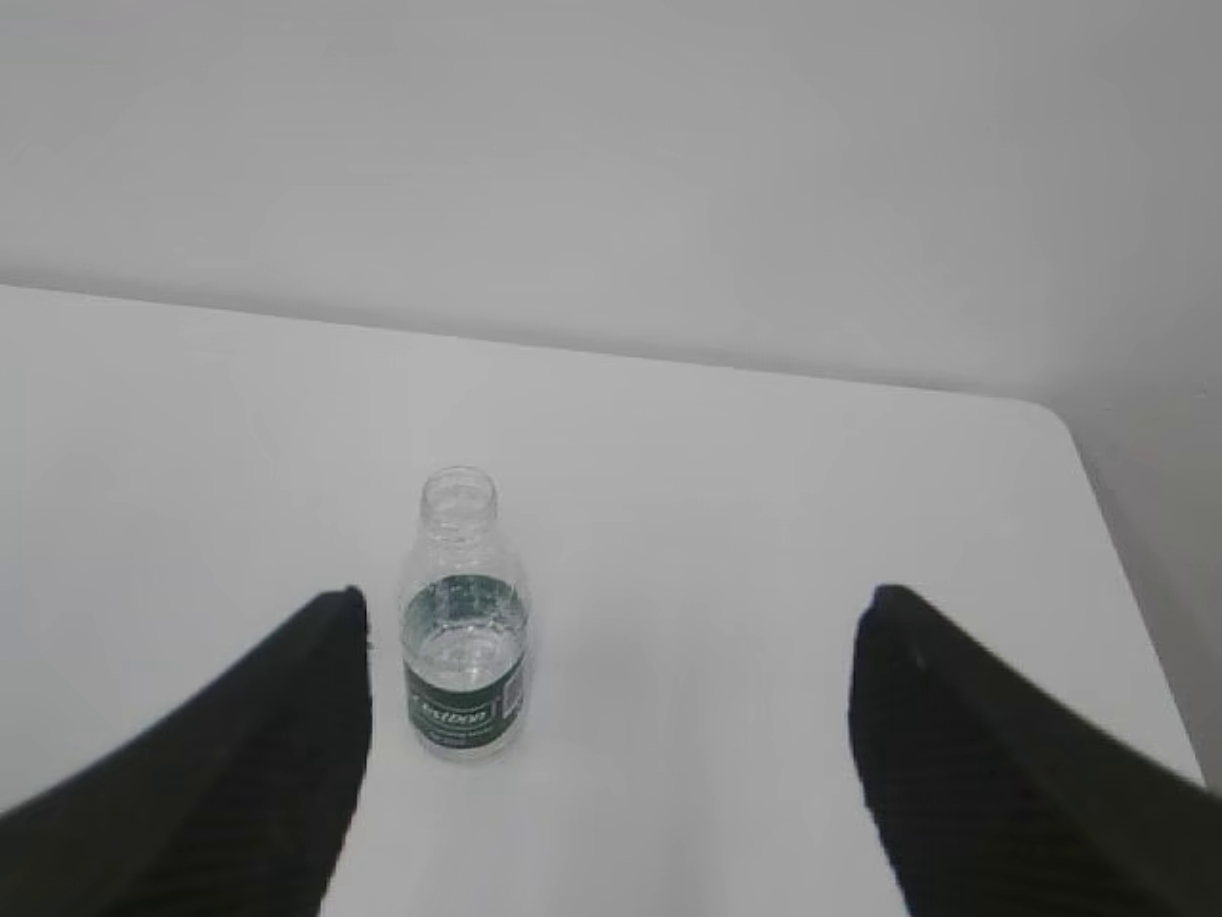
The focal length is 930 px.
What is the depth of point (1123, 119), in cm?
55.6
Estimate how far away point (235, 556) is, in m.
0.535
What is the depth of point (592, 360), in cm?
68.3
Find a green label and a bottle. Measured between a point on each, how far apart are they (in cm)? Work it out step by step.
Green label: at (451, 717), depth ≈ 42.2 cm
Bottle: at (464, 606), depth ≈ 38.7 cm
Difference in the image plane ≈ 5.7 cm
Depth difference = 42.2 − 38.7 = 3.5 cm
Total distance = √(difference in the image plane² + depth difference²) = √(5.7² + 3.5²) = 6.7 cm
